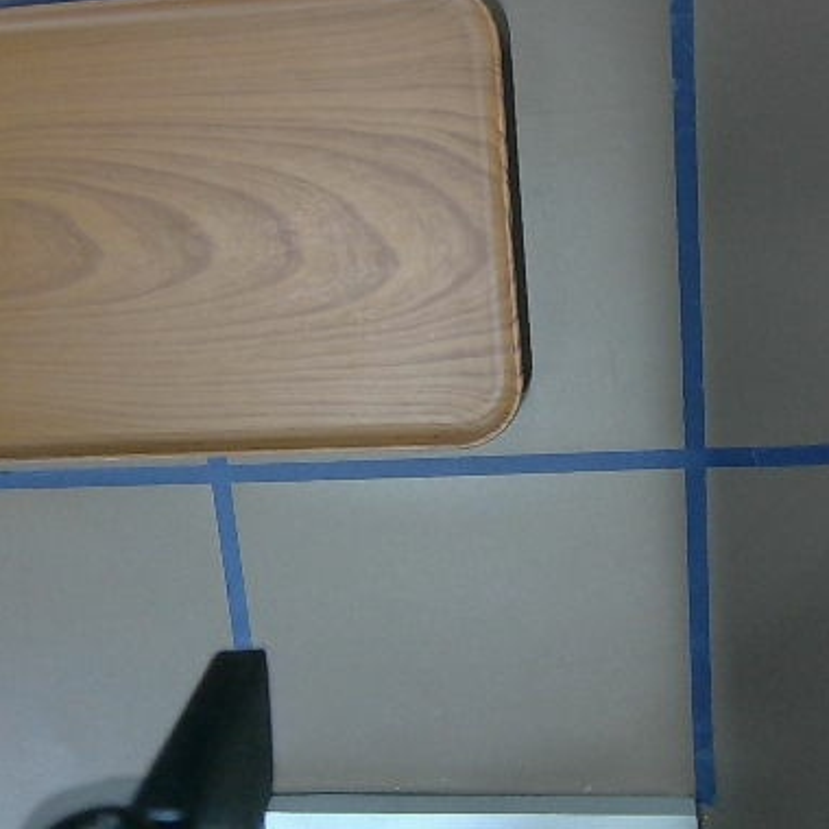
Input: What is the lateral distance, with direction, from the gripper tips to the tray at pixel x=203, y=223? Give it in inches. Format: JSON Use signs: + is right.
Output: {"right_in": -6.0}
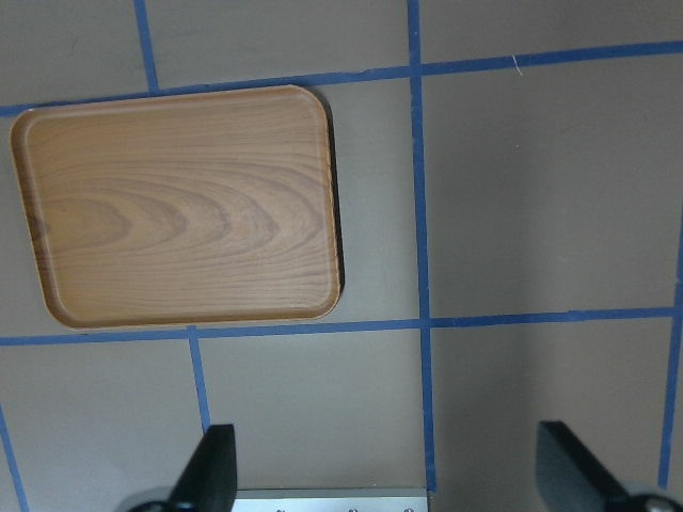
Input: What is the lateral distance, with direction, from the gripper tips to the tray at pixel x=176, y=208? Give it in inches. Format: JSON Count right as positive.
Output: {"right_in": -6.8}
